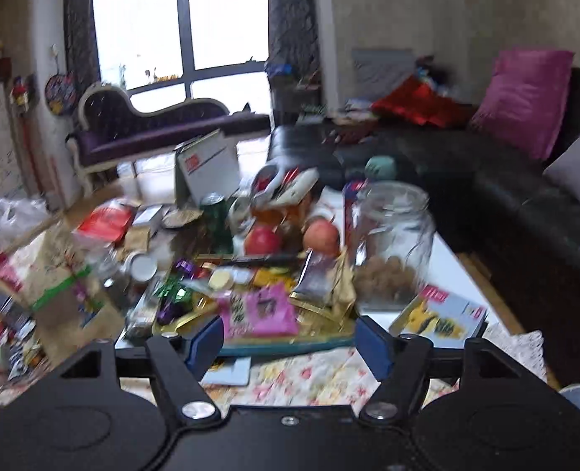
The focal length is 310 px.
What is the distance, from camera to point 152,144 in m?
2.060

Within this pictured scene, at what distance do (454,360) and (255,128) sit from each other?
2278 mm

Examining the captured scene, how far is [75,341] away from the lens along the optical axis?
0.372 metres

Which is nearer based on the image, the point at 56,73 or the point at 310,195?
the point at 310,195

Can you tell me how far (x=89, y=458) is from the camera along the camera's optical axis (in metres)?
0.035

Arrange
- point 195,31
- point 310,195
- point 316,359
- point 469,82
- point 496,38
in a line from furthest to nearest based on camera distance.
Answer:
point 195,31 → point 469,82 → point 496,38 → point 310,195 → point 316,359

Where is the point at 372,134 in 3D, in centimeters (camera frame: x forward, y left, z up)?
(126.3, -35.1, 43.7)

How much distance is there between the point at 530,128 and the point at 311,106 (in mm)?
1410

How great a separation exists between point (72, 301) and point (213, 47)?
2.458m

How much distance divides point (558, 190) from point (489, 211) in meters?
0.265

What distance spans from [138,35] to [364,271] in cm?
270.5

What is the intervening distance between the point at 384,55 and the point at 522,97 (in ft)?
2.683

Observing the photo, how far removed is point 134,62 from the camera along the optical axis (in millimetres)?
2142

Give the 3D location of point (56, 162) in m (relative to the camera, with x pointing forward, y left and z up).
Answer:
(1.857, 1.784, 0.574)

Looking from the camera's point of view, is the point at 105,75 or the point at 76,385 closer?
the point at 76,385

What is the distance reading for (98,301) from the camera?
1.424ft

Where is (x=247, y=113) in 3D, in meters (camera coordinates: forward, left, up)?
(2.213, 0.322, 0.921)

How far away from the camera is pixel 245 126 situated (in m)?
2.151

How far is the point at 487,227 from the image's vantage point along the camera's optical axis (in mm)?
871

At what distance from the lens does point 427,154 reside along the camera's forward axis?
3.247 feet

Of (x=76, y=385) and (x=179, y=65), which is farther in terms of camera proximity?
(x=179, y=65)

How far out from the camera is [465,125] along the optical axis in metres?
1.403

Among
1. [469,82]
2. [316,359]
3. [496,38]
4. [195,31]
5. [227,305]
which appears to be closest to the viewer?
[316,359]
